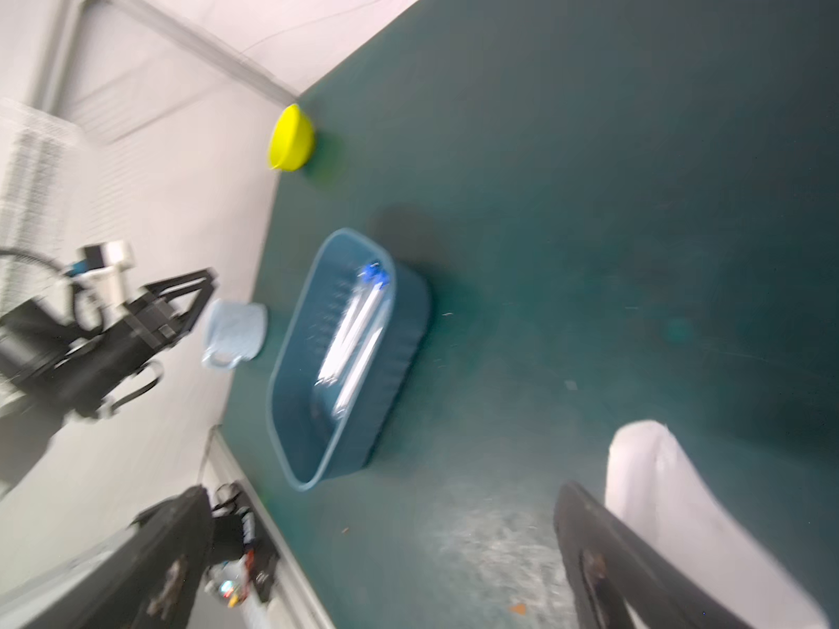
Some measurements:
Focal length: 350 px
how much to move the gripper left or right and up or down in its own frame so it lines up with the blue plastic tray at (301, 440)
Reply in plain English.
Move the gripper 9.3 cm left and 23.6 cm down.
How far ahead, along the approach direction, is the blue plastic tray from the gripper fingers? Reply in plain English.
Looks like 25.2 cm.
